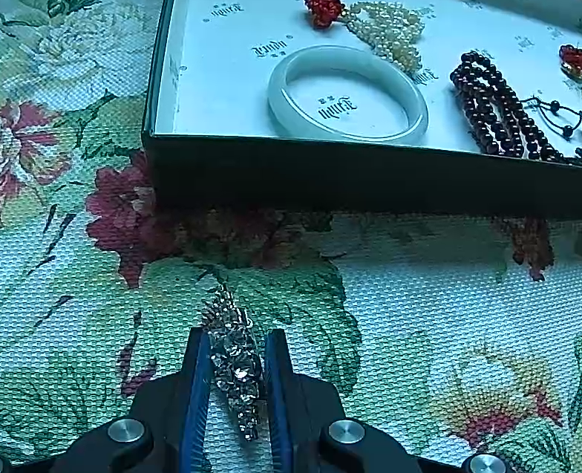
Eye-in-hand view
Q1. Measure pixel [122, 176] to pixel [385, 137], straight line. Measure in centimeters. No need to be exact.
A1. 10 cm

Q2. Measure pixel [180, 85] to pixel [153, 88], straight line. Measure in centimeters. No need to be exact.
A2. 5 cm

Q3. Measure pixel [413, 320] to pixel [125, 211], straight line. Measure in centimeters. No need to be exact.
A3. 10 cm

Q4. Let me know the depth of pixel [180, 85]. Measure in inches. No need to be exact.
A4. 7 in

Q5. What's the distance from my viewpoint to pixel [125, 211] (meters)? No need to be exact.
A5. 0.15 m

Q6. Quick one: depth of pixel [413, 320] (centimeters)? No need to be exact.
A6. 14 cm

